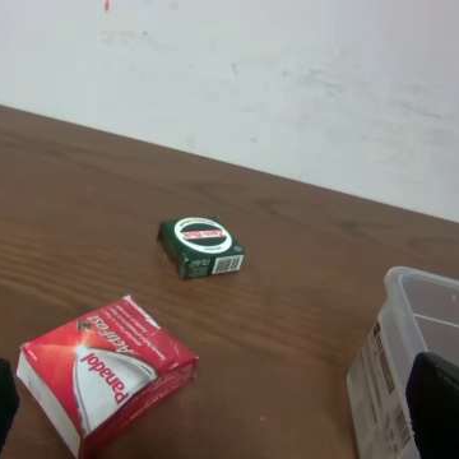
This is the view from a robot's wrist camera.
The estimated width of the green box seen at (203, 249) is 7 centimetres.
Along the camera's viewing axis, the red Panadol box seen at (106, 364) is 24 centimetres out.
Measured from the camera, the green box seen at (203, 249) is 37 centimetres away.
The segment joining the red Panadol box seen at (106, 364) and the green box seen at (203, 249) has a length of 16 centimetres.
